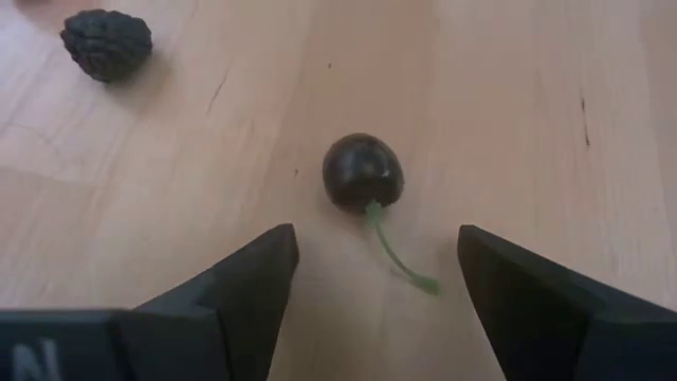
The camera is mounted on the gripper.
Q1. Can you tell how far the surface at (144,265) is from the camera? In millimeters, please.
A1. 104 mm

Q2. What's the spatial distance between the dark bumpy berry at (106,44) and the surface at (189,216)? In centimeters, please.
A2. 6.5 cm

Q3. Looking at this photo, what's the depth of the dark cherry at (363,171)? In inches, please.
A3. 3.9 in

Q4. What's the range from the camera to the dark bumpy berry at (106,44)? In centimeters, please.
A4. 11.4 cm

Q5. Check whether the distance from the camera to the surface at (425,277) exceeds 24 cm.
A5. no

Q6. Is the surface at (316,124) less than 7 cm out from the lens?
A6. no

